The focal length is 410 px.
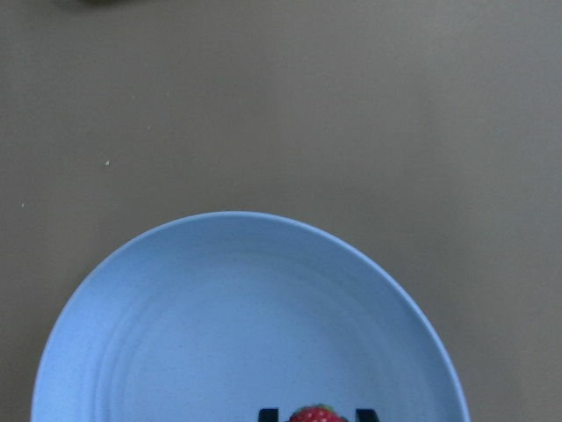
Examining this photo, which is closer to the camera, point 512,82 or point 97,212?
point 512,82

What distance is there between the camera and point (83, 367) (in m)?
0.229

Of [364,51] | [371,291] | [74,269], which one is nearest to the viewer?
[371,291]

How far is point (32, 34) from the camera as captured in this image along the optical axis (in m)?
0.277

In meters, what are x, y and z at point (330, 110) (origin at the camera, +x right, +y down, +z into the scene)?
(0.028, -0.057, 0.235)

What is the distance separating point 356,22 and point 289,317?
0.570 ft

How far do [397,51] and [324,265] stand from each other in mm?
128

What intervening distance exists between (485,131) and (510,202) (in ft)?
0.132

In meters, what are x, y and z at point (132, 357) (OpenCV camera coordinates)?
(-0.087, 0.086, 0.236)

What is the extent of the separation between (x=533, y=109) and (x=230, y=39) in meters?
0.177

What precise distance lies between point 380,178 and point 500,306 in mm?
90

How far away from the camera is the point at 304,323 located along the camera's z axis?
8.73 inches

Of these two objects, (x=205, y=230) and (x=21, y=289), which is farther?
(x=21, y=289)

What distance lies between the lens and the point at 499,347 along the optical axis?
207 millimetres

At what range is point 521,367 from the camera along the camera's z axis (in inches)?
8.06

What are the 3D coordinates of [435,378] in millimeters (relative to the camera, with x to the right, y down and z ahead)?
(73, 80, 193)

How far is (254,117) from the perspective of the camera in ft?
0.796

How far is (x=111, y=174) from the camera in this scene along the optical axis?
257 millimetres

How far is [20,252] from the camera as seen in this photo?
0.263 metres

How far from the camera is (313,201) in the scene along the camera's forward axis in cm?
23.1

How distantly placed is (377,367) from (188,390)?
107 mm

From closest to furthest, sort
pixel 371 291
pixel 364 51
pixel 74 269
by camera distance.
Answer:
pixel 371 291 < pixel 364 51 < pixel 74 269
